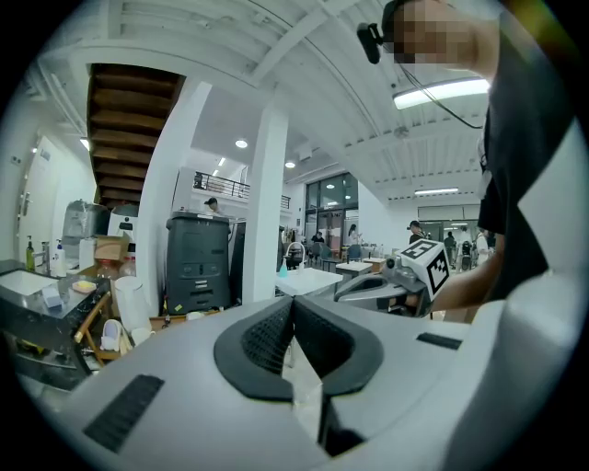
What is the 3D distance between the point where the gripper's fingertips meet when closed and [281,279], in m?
1.190

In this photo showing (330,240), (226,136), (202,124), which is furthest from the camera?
(330,240)

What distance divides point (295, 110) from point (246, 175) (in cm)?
512.6

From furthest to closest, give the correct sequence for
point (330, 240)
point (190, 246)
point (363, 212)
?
point (330, 240) → point (363, 212) → point (190, 246)

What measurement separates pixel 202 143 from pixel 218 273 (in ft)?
13.206

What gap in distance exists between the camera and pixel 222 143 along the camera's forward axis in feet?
10.732

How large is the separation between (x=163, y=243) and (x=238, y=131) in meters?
3.046

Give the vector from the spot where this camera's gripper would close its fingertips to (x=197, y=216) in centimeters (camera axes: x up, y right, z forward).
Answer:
(18.0, -79.1, 89.5)

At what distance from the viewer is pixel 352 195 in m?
6.063

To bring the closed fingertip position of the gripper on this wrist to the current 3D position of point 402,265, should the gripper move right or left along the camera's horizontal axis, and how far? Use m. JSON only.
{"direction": "right", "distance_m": 0.179}

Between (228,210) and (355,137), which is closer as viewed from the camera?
(355,137)

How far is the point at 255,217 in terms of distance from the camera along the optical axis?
1.098 m

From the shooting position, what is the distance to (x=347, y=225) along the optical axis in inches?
238.65

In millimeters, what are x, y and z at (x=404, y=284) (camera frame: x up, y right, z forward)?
(-78, 165, 166)

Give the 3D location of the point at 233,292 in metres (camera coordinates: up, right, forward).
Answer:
(-0.697, -0.678, 1.435)

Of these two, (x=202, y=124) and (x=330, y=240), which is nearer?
(x=202, y=124)

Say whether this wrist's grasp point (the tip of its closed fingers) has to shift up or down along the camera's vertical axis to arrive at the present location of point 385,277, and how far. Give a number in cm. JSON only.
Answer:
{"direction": "down", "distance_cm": 2.6}

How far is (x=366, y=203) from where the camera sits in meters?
5.563

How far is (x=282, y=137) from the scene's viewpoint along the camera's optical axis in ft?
4.047

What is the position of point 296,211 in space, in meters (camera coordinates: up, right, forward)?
(1.053, 0.195, 6.901)

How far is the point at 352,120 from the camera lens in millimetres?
1634

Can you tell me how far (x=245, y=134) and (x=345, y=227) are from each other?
5286 millimetres

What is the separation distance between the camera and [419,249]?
0.188 metres

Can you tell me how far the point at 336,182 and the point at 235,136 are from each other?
513.2cm

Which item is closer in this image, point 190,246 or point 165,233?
point 190,246

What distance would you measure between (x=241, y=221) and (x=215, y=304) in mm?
946

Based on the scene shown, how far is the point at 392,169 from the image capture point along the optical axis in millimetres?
2822
